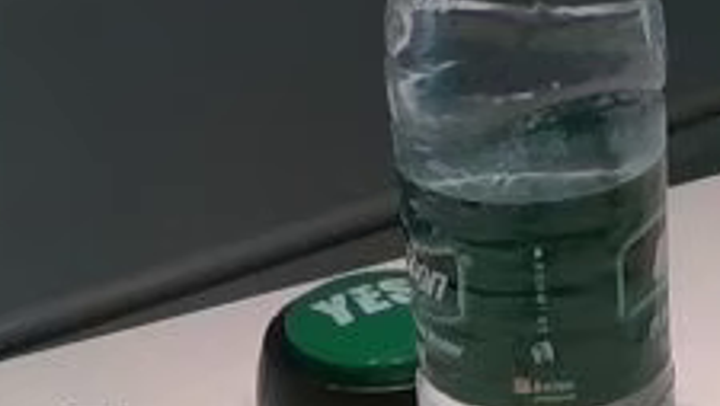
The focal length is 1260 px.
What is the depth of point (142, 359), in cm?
45.2
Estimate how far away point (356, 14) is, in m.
1.019
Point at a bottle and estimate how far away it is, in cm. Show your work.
Position in the image: (523, 7)
Edge pixels: (398, 166), (663, 153)
Apparent span = √((663 − 398)² + (166 − 153)²) = 265 px
Physical span ≈ 5.8 cm
Distance = focal length × physical span / apparent span = 1260 × 5.8 / 265 = 27.6 cm
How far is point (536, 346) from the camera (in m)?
0.275
